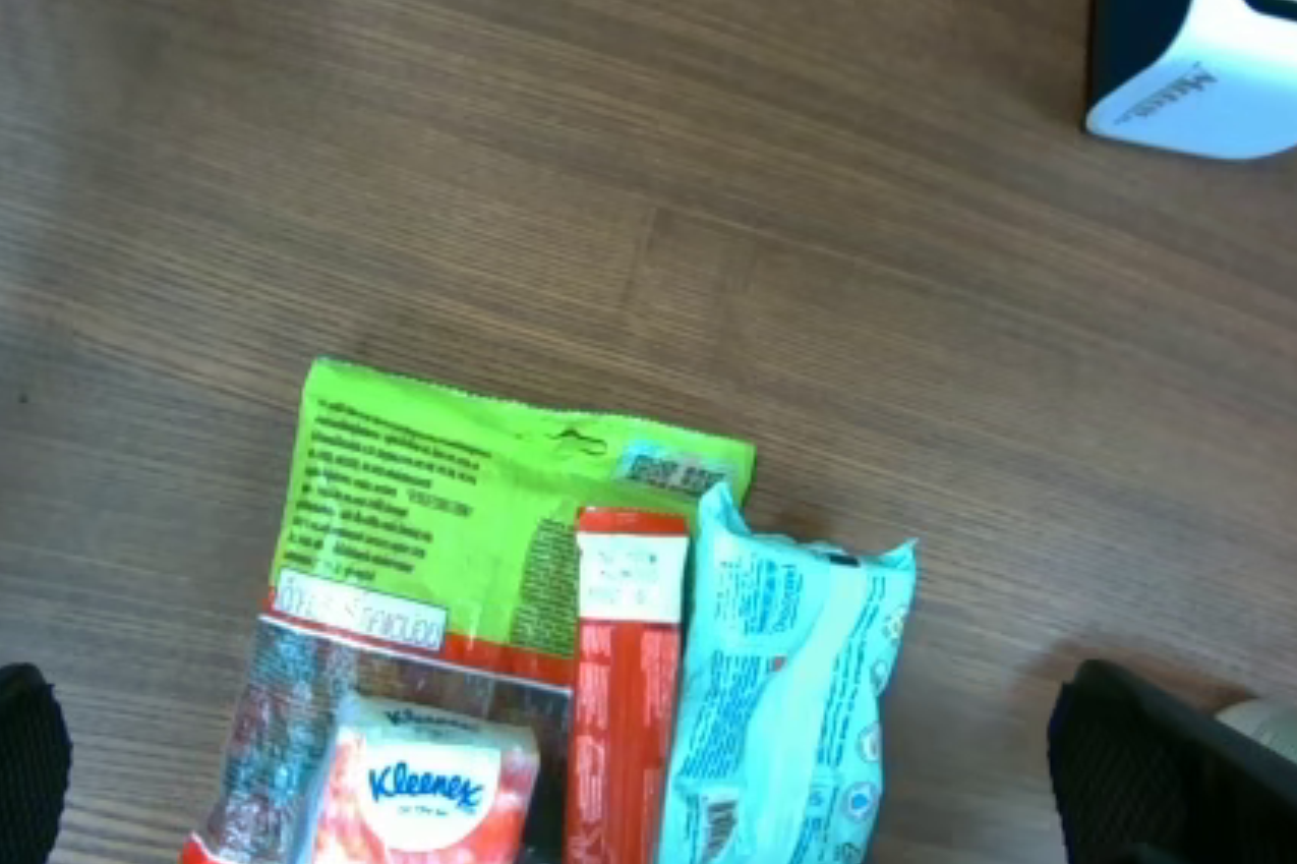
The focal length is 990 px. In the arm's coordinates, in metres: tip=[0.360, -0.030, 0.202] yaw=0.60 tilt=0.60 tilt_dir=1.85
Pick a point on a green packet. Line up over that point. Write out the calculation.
Green packet: at (444, 474)
Going straight down, the gripper lands at: (414, 559)
Offset right in the picture ~ 0.008 m
Offset up in the picture ~ 0.024 m
Picture right, in the arm's axes = (cos(yaw), sin(yaw)) = (cos(0.60), sin(0.60)) = (0.825, 0.565)
Picture up, in the arm's axes = (-sin(yaw), cos(yaw)) = (-0.565, 0.825)
Move = offset right * picture right + offset up * picture up = 0.008 * (0.825, 0.565) + 0.024 * (-0.565, 0.825) = (-0.007, 0.024) m
Target = tip + move = (0.360, -0.030) + (-0.007, 0.024) = (0.353, -0.006) m
Distance to move = sqrt((-0.007)**2 + 0.024**2) = 0.025 m
Lined up already (within 0.02 m)? 0.025 >= 0.02, so no
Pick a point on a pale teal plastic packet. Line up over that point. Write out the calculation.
Pale teal plastic packet: at (794, 621)
Going straight down, the gripper lands at: (414, 559)
Offset right in the picture ~ 0.110 m
Offset up in the picture ~ -0.017 m
Picture right, in the arm's axes = (cos(yaw), sin(yaw)) = (cos(0.60), sin(0.60)) = (0.825, 0.565)
Picture up, in the arm's axes = (-sin(yaw), cos(yaw)) = (-0.565, 0.825)
Move = offset right * picture right + offset up * picture up = 0.110 * (0.825, 0.565) + (-0.017) * (-0.565, 0.825) = (0.100, 0.048) m
Target = tip + move = (0.360, -0.030) + (0.100, 0.048) = (0.460, 0.018) m
Distance to move = sqrt(0.100**2 + 0.048**2) = 0.111 m
Lined up already (within 0.02 m)? 0.111 >= 0.02, so no
